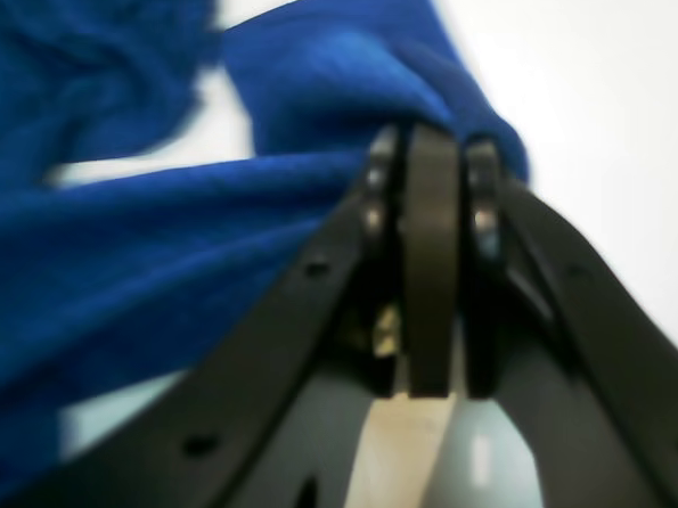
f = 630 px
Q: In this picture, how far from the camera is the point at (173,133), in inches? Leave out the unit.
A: 10.2
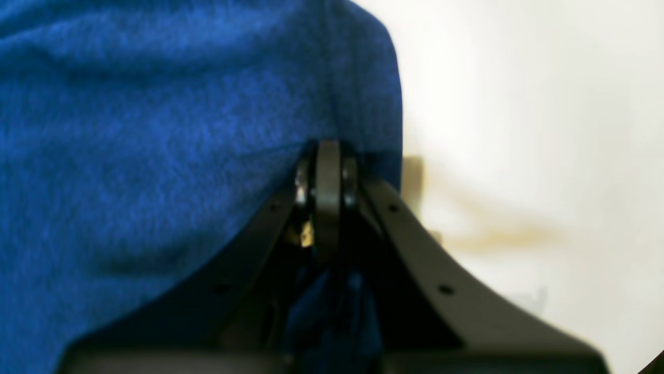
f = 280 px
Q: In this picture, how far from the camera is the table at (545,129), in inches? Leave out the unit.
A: 5.0
